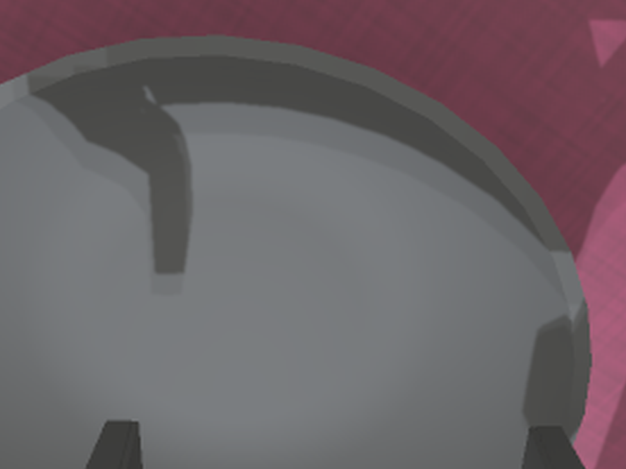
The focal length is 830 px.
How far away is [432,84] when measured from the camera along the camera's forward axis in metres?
0.158

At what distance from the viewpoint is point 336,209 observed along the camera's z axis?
0.542 ft

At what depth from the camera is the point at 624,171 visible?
0.167m

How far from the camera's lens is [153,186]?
6.40 inches

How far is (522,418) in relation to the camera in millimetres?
165

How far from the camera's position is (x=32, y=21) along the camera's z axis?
0.151m

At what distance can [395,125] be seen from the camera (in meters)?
0.139
